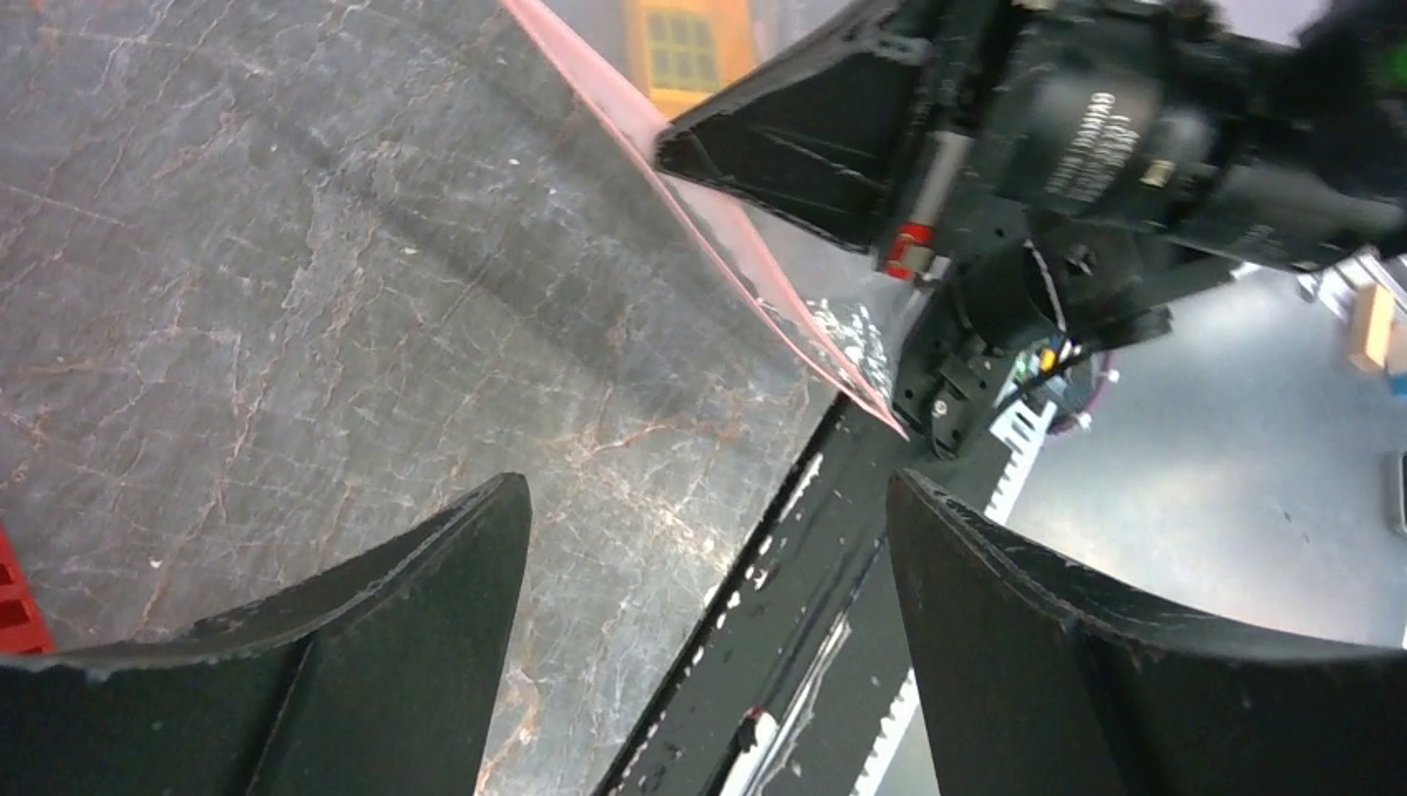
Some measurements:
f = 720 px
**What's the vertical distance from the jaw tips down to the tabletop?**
I'd estimate 22 centimetres.

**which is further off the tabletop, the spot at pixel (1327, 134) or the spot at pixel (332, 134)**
The spot at pixel (1327, 134) is higher.

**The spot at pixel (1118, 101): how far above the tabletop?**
It's 24 centimetres up.

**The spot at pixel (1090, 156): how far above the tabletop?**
Its height is 23 centimetres.

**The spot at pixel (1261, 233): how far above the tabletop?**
Its height is 24 centimetres.

